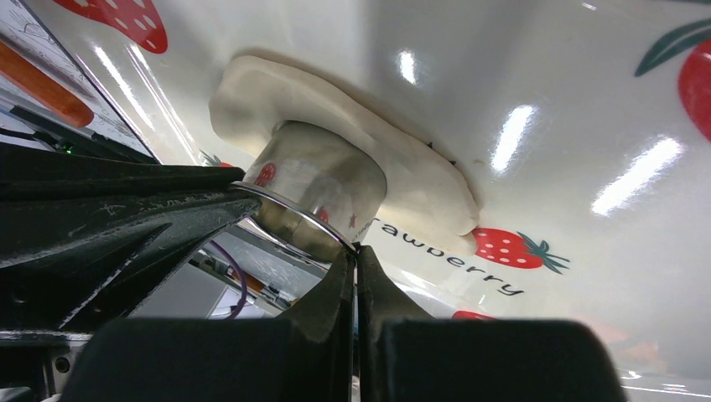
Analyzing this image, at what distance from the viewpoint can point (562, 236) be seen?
0.124 metres

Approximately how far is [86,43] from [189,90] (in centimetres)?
5.6

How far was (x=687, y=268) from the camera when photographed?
4.28 inches

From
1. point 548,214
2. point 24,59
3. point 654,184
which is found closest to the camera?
point 654,184

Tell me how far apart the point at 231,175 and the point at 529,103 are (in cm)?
10.7

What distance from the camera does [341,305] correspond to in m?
0.083

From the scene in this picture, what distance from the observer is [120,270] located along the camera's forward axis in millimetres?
127

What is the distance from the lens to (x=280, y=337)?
0.033m

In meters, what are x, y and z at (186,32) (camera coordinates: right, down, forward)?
(-0.059, -0.059, 0.123)

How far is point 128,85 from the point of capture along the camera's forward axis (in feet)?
0.609

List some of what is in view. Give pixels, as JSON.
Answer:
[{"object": "metal ring cutter", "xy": [314, 188]}]

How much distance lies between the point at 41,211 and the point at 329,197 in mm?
83

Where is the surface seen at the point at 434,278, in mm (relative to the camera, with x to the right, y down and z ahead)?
(48, 46, 227)

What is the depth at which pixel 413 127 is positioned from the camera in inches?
4.37

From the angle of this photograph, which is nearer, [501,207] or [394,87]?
[394,87]

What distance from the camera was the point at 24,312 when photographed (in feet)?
0.363

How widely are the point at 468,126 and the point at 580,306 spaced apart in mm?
120

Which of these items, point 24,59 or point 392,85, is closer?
point 392,85
